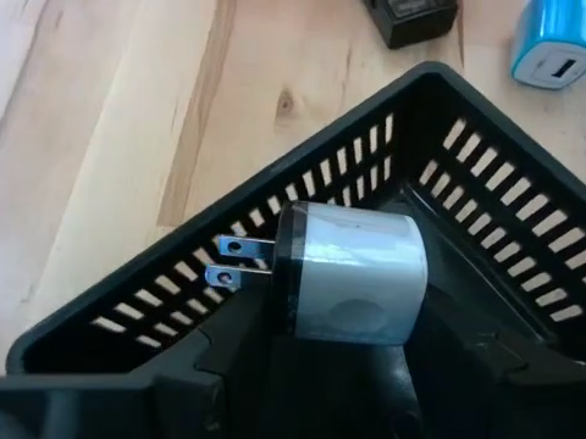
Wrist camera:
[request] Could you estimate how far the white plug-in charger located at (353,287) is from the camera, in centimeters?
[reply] 9 cm, roughly.
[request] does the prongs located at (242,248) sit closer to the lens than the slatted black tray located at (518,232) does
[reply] yep
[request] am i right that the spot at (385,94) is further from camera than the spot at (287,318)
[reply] yep
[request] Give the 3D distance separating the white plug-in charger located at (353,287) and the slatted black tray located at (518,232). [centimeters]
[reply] About 7 cm.
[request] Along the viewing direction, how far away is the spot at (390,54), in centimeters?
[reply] 19 cm from the camera.
